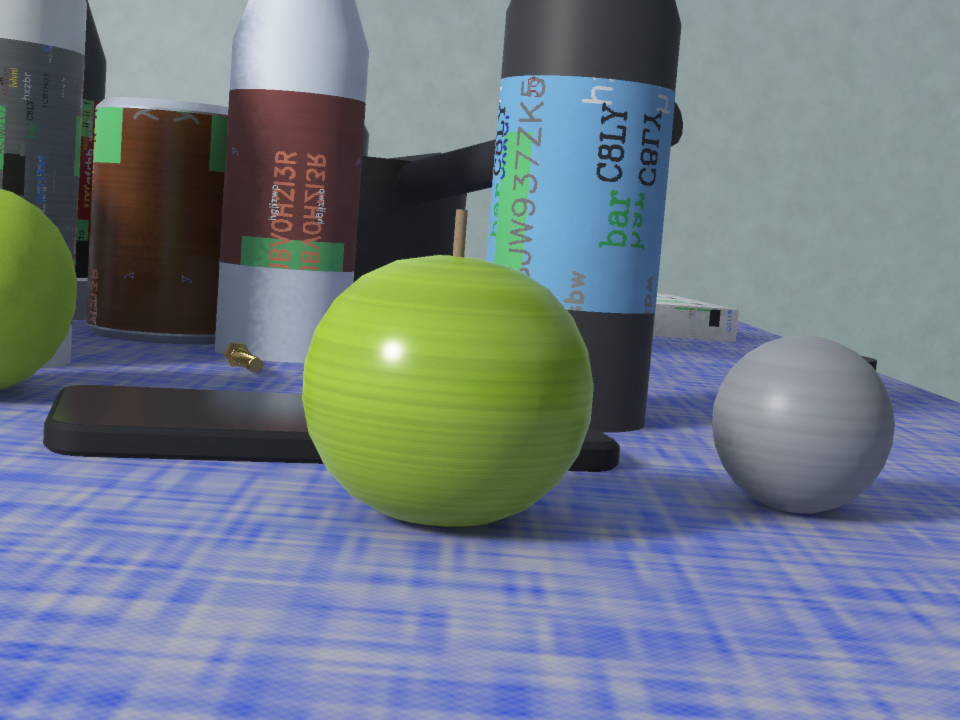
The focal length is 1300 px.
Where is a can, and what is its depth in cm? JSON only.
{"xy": [156, 220], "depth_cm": 58.7}
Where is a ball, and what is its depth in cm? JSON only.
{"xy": [803, 424], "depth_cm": 30.5}
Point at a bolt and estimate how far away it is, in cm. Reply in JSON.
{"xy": [242, 357], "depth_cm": 51.5}
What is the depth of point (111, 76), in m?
3.783
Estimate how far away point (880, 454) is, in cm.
31.2
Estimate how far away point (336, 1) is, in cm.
55.8
